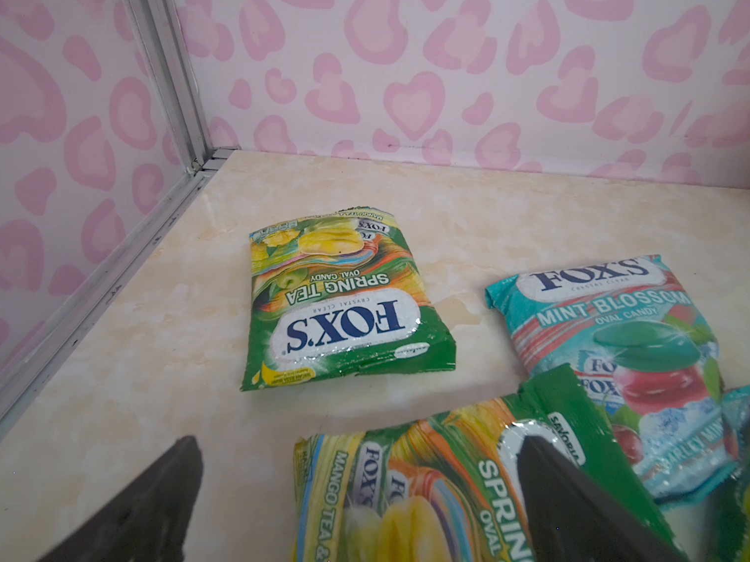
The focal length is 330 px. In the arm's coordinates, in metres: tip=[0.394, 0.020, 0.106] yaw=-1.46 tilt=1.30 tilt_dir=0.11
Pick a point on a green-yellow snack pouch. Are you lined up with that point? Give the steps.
Green-yellow snack pouch: at (345, 317)
Going straight down, the gripper lands at: (351, 526)
Gap right in the picture ~ -0.004 m
Gap up in the picture ~ 0.104 m
Picture right, in the arm's axes = (cos(yaw), sin(yaw)) = (cos(-1.46), sin(-1.46)) = (0.111, -0.994)
Picture up, in the arm's axes = (-sin(yaw), cos(yaw)) = (0.994, 0.111)
Move = gap right * picture right + gap up * picture up = -0.004 * (0.111, -0.994) + 0.104 * (0.994, 0.111) = (0.103, 0.016) m
Target = tip + move = (0.394, 0.020) + (0.103, 0.016) = (0.497, 0.036) m
Distance to move = sqrt(0.103**2 + 0.016**2) = 0.104 m
Lined up (within 0.02 m)? 0.104 >= 0.02, so no
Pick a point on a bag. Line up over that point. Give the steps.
Bag: at (610, 319)
Going straight down, the gripper lands at: (351, 526)
Gap right in the picture ~ 0.164 m
Gap up in the picture ~ 0.097 m
Picture right, in the arm's axes = (cos(yaw), sin(yaw)) = (cos(-1.46), sin(-1.46)) = (0.111, -0.994)
Picture up, in the arm's axes = (-sin(yaw), cos(yaw)) = (0.994, 0.111)
Move = gap right * picture right + gap up * picture up = 0.164 * (0.111, -0.994) + 0.097 * (0.994, 0.111) = (0.115, -0.152) m
Target = tip + move = (0.394, 0.020) + (0.115, -0.152) = (0.509, -0.132) m
Distance to move = sqrt(0.115**2 + (-0.152)**2) = 0.191 m
Lined up before the move (within 0.02 m)? 0.191 >= 0.02, so no
